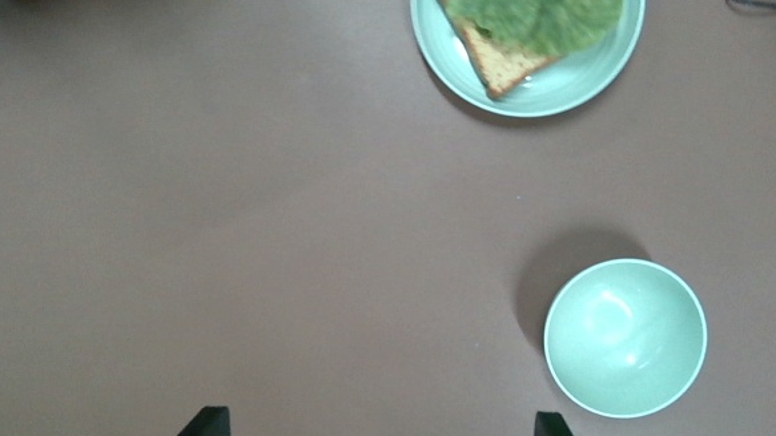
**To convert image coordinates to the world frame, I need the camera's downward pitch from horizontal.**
85 deg

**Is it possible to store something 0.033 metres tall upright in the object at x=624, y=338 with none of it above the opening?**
yes

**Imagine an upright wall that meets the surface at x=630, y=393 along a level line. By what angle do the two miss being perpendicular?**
60 deg

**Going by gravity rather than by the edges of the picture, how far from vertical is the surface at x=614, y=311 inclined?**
84 deg

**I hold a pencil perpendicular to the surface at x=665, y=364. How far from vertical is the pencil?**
63 deg

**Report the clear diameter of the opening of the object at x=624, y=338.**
0.126 metres

